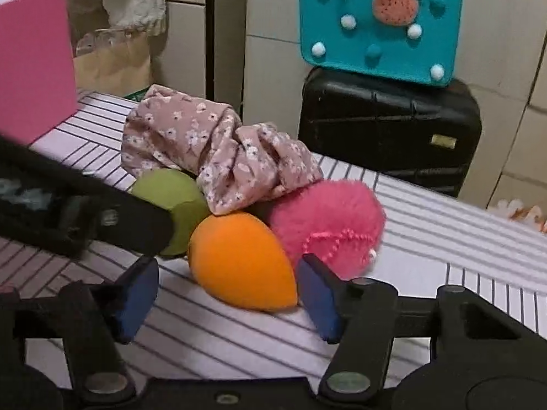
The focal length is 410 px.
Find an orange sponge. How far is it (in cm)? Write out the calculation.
Position in the image: (239, 258)
Endpoints: (191, 270), (289, 258)
Apparent span = sqrt((289 - 191)**2 + (270 - 258)**2) = 99 px
Real span ~ 4.2 cm
Depth = focal length * real span / apparent span = 410 * 4.2 / 99 = 17.4 cm
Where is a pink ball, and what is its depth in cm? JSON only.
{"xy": [328, 221], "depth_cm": 17.5}
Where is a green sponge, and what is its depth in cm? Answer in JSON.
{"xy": [177, 198], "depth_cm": 18.6}
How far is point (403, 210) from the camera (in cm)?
23.3
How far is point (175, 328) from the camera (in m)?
0.167
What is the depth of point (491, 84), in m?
0.749
